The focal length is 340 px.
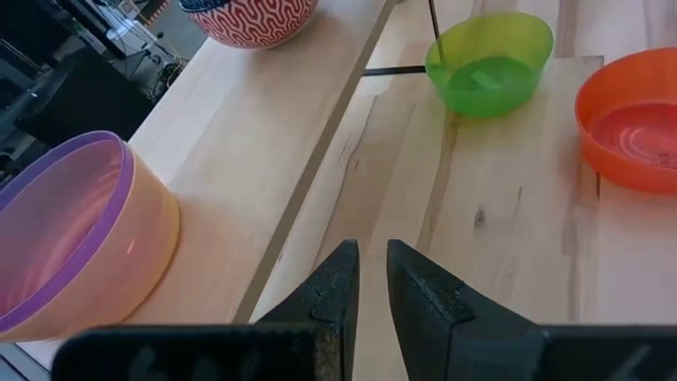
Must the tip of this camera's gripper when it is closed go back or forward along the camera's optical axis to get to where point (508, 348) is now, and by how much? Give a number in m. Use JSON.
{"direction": "back", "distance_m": 0.067}

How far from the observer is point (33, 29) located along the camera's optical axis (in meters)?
3.211

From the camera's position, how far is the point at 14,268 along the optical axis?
202 mm

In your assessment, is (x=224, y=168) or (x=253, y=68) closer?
(x=224, y=168)

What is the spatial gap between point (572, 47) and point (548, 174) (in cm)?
16.3

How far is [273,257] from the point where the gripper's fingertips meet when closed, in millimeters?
86

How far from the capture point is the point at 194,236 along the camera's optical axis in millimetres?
203

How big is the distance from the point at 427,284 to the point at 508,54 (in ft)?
1.260

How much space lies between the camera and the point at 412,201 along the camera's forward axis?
1.081ft

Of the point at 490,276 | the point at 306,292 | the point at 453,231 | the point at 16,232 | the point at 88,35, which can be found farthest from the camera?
the point at 88,35

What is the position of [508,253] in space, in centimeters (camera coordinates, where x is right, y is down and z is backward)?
(13.3, 4.7, -27.1)

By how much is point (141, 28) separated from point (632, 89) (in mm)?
3698

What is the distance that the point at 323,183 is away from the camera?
0.385 metres

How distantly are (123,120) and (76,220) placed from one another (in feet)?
7.903

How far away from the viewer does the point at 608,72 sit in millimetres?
277

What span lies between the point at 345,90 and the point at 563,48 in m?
0.280

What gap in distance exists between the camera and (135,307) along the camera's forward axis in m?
0.188

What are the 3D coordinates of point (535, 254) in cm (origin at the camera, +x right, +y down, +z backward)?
(15.0, 4.7, -26.3)

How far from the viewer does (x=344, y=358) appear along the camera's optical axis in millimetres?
62

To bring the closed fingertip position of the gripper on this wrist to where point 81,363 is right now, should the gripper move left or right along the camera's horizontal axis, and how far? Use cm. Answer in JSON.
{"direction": "left", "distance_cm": 3.8}

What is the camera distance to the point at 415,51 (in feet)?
1.466

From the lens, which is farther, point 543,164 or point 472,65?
point 472,65

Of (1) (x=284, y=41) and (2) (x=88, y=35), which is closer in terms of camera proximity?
(1) (x=284, y=41)

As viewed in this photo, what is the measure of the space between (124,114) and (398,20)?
7.651 ft

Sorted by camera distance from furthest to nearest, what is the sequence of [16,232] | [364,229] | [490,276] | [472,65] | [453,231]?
[472,65]
[364,229]
[453,231]
[490,276]
[16,232]

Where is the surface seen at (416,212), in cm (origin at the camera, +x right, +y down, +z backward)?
(7.0, 1.7, -32.2)

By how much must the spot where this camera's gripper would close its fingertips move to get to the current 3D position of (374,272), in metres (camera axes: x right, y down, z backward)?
(0.020, 0.051, -0.196)
